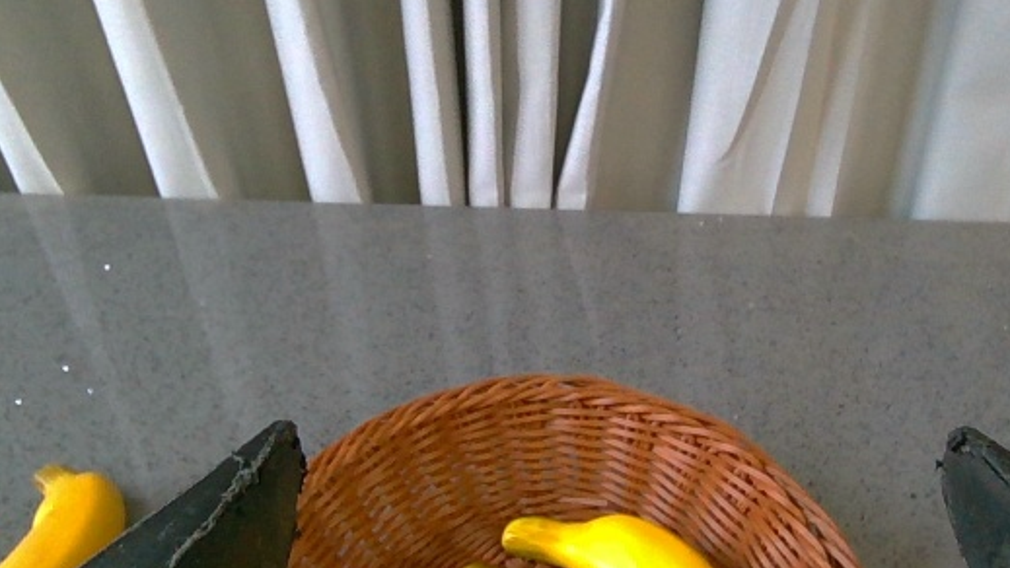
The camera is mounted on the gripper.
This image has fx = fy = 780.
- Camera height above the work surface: 0.308 m.
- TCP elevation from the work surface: 0.233 m.
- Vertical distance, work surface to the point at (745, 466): 0.065 m.
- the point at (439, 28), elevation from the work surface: 0.149 m.
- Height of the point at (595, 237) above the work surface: 0.000 m.
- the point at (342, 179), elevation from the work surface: 0.024 m.
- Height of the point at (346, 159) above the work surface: 0.041 m.
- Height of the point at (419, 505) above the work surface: 0.034 m.
